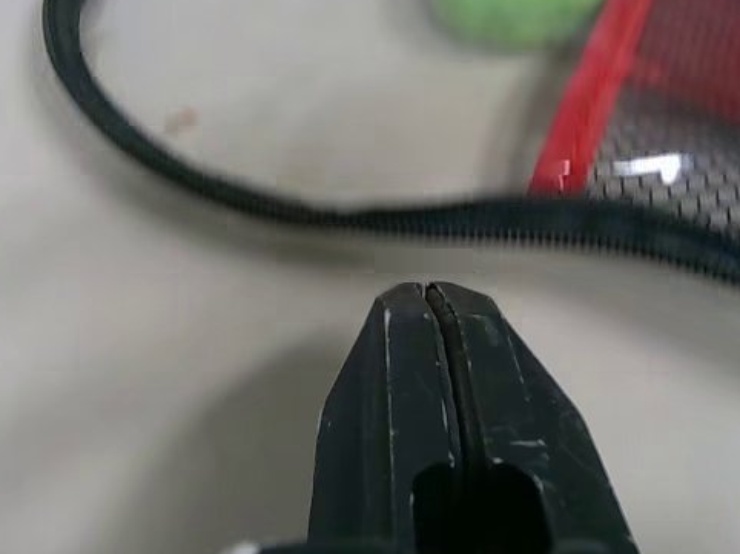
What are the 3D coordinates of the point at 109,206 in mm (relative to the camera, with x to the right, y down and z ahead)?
(-57, -16, 133)

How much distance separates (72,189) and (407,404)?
0.104 metres

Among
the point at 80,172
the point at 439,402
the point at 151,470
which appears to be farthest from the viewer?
the point at 80,172

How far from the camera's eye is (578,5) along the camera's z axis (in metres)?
0.156

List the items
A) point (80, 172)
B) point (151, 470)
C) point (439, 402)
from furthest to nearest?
point (80, 172) → point (151, 470) → point (439, 402)

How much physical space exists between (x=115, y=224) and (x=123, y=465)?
0.171 ft

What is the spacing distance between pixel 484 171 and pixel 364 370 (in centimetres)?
8.3

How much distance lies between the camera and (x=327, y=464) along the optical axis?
6.6 cm

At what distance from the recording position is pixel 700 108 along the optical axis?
0.139 m

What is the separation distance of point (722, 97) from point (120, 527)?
157mm

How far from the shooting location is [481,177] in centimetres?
14.0

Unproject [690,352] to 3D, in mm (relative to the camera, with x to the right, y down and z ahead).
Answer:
(63, 15, 119)

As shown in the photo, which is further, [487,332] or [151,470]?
[151,470]

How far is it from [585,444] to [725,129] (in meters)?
0.108

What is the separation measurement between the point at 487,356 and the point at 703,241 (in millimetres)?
66

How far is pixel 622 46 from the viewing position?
14.3 centimetres

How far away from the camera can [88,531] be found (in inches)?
3.93

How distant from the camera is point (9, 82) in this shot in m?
0.148

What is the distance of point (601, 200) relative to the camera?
0.372 ft

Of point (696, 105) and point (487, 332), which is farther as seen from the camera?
point (696, 105)

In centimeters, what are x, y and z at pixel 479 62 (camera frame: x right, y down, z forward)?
(2.9, -5.7, 15.9)

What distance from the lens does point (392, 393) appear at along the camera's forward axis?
66 mm

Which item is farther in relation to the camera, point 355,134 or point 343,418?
point 355,134
